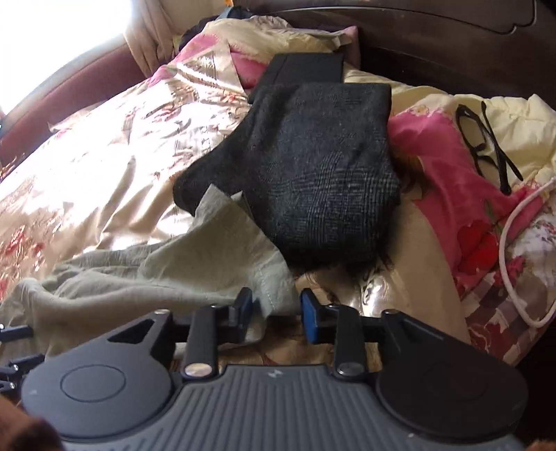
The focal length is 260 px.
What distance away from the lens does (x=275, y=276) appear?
0.148 meters

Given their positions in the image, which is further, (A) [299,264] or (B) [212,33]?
(B) [212,33]

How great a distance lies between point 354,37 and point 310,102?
43.1cm

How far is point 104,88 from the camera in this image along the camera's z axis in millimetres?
1516

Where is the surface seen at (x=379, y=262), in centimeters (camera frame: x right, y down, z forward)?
(7.1, 1.9, 16.4)

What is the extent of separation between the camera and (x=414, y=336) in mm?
72

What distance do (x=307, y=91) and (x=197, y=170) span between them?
0.513ft

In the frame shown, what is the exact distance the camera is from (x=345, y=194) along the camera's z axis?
158 millimetres

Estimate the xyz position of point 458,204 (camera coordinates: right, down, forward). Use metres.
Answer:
(0.145, -0.023, 0.166)

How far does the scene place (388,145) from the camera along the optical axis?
0.547ft

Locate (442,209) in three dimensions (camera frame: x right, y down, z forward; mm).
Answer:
(126, -19, 164)

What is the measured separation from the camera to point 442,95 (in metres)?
0.263

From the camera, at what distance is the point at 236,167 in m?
0.260

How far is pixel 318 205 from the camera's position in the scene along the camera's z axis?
172mm

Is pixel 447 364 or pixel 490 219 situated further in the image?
pixel 490 219

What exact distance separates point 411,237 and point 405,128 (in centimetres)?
17.6

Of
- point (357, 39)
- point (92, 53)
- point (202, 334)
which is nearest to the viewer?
point (202, 334)

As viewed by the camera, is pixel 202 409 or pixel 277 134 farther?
pixel 277 134

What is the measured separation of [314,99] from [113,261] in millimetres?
272

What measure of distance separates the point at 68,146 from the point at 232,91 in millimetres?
673

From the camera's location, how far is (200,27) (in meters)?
1.153

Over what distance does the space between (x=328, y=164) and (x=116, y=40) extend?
2380 millimetres

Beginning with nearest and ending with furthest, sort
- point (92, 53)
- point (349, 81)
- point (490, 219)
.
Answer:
point (490, 219) < point (349, 81) < point (92, 53)
